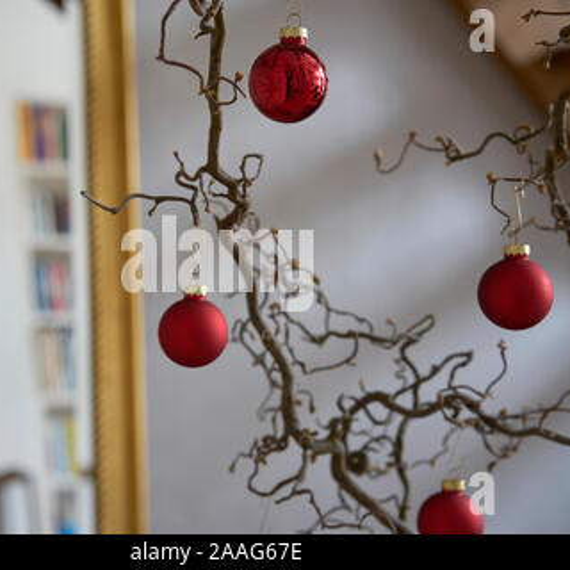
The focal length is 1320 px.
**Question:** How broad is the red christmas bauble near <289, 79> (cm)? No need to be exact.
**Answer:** Around 6 centimeters.

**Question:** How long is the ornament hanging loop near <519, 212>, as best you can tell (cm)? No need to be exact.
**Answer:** Around 5 centimeters.

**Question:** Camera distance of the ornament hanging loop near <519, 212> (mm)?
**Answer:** Around 1077 millimeters.

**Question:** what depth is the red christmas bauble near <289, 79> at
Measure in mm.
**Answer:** Around 974 millimeters.

